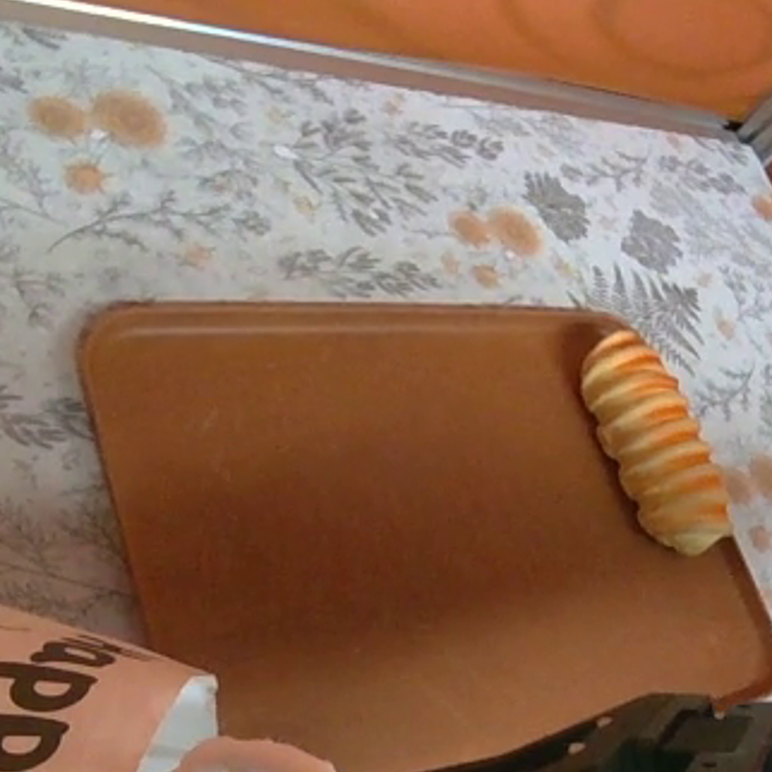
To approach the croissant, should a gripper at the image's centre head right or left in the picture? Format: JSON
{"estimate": "right"}

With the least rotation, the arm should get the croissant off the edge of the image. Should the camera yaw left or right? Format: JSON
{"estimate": "left"}

